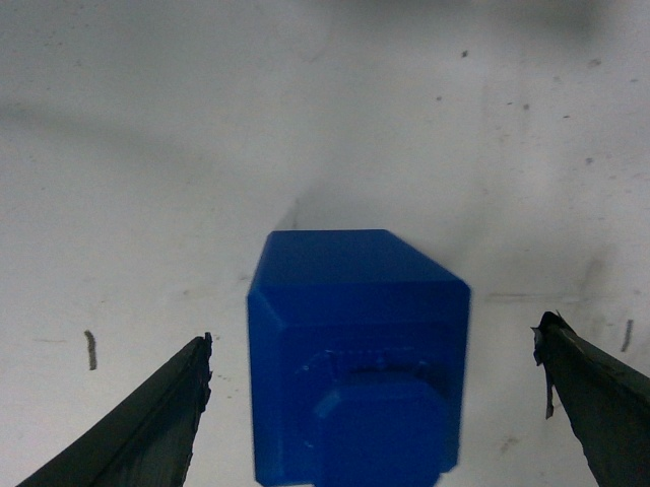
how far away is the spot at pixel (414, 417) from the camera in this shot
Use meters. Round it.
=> Its depth is about 0.07 m.
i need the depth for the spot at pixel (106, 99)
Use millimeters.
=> Depth: 132 mm.
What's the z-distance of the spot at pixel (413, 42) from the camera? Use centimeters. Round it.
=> 14 cm or so.
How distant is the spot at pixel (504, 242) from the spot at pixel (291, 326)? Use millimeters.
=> It's about 109 mm.
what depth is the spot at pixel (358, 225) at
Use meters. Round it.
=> 0.15 m, roughly.
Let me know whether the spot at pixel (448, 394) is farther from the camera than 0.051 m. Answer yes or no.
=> yes
